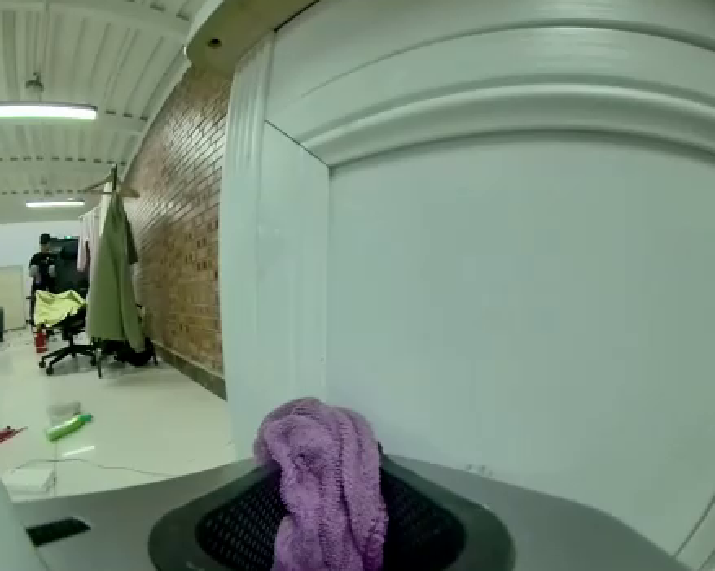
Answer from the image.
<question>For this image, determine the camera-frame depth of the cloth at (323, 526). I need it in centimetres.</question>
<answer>About 6.0 cm.</answer>
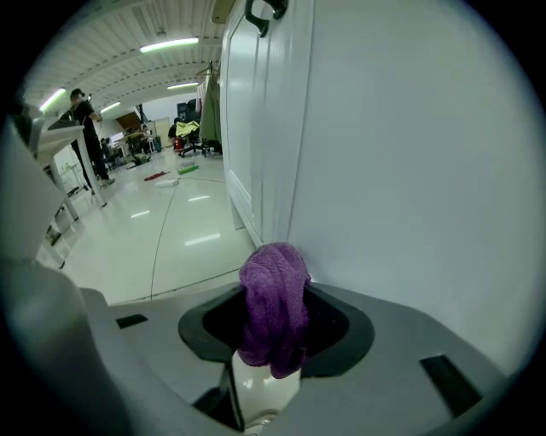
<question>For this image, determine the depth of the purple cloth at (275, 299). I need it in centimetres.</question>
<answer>About 8.5 cm.</answer>
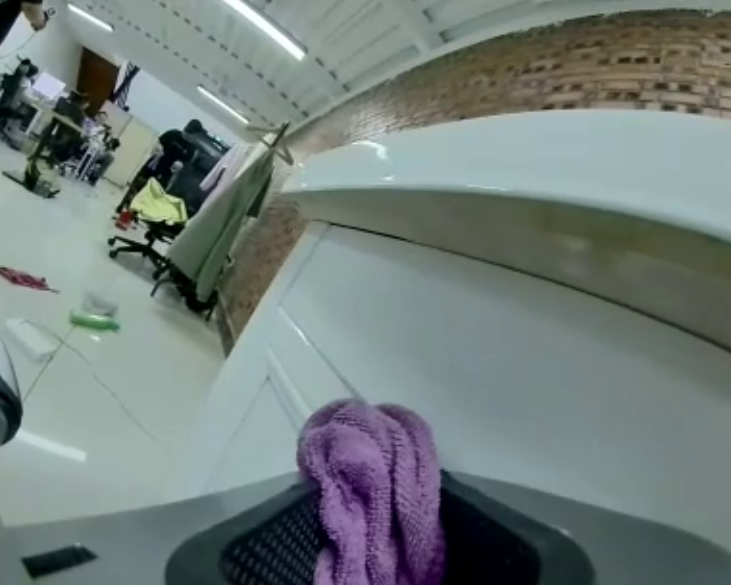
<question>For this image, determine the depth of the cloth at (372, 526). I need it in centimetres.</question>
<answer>About 7.1 cm.</answer>
